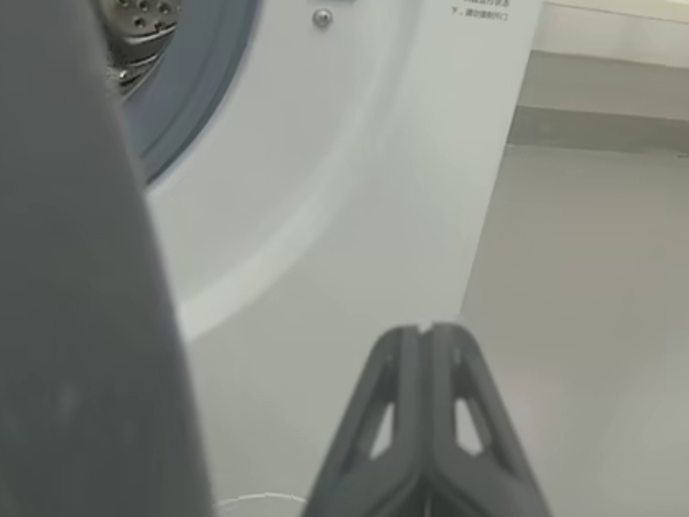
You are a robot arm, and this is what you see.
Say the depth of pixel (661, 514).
68.9 centimetres
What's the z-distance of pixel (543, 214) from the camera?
106.7 centimetres
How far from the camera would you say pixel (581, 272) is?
96.8 centimetres
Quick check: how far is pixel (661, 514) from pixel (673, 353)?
22.7 centimetres
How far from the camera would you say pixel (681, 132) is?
126.4 centimetres
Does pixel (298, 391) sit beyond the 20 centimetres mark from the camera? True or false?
true
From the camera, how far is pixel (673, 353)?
86.5 centimetres
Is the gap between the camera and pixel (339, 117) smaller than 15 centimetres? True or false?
false
